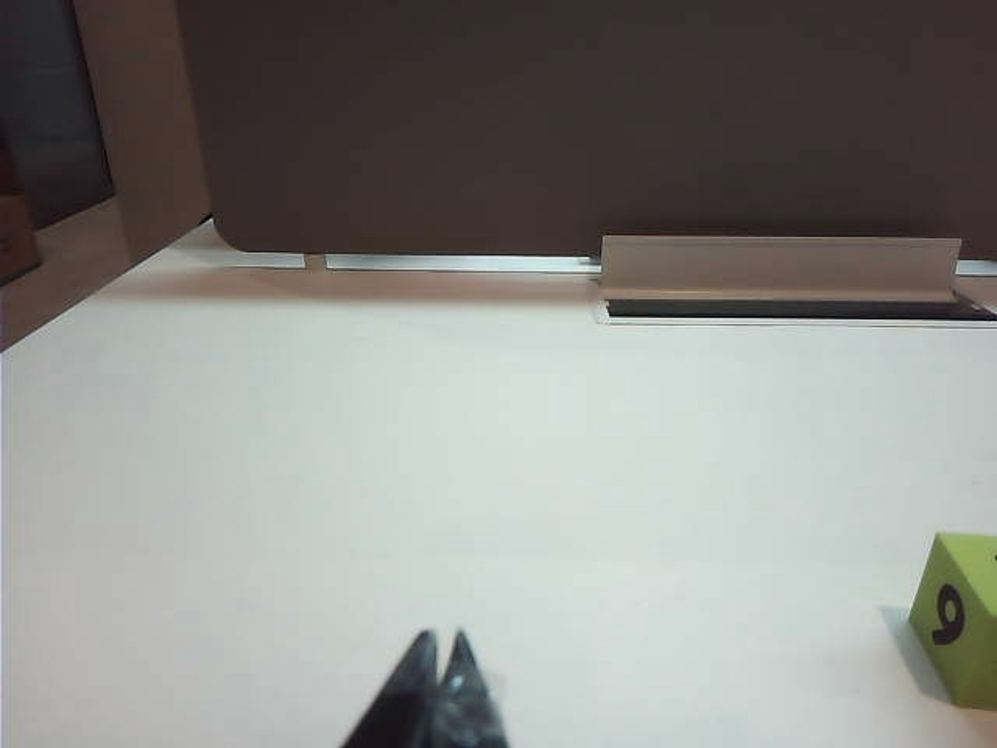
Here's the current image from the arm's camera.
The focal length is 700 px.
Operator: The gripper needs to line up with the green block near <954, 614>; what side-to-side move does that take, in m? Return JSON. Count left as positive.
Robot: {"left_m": -0.188}
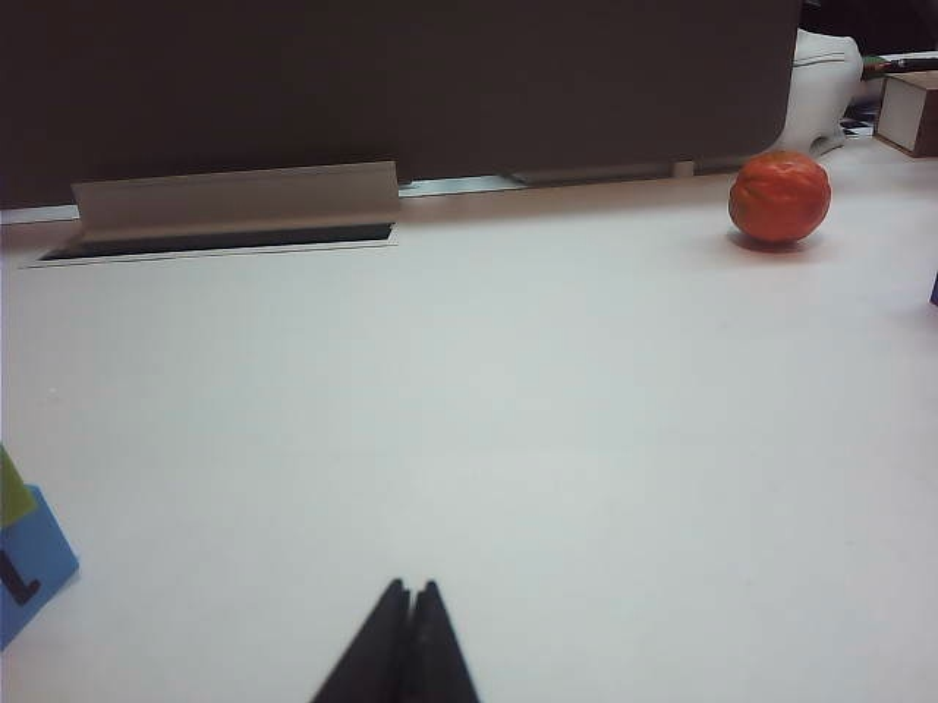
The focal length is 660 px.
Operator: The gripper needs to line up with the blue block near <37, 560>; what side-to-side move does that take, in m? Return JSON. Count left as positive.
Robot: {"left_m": 0.185}
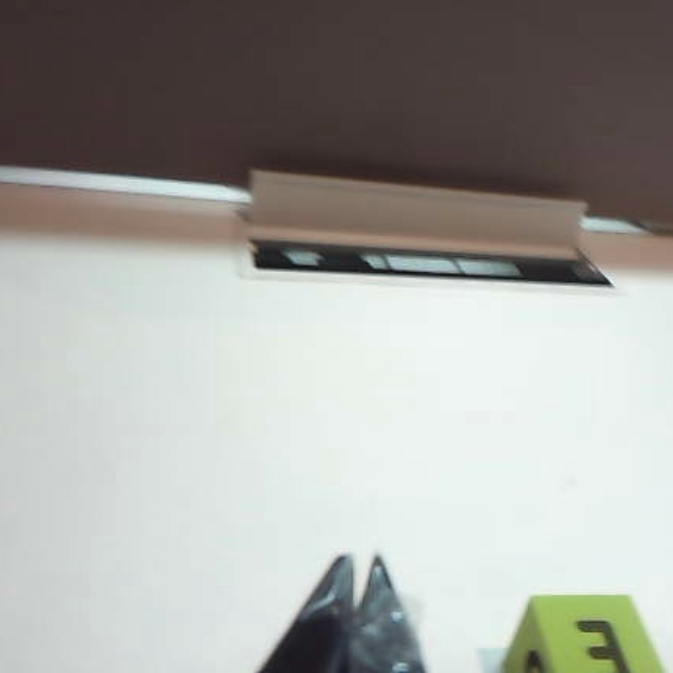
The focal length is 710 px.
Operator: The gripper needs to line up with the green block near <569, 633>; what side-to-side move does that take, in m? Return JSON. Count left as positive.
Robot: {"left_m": -0.070}
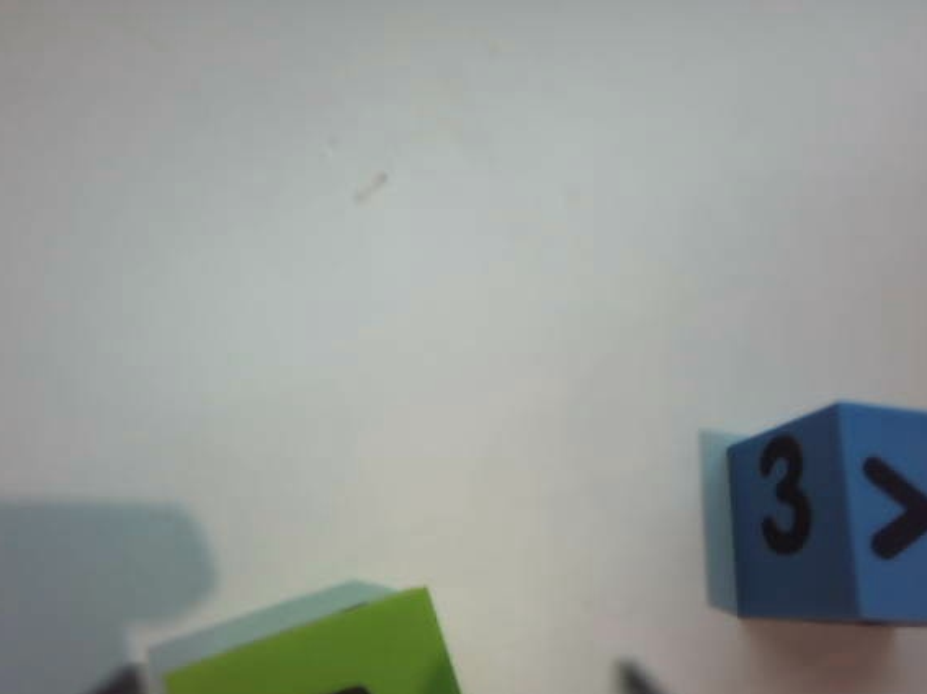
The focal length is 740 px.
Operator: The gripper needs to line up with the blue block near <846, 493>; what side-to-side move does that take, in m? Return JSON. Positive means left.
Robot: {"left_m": -0.100}
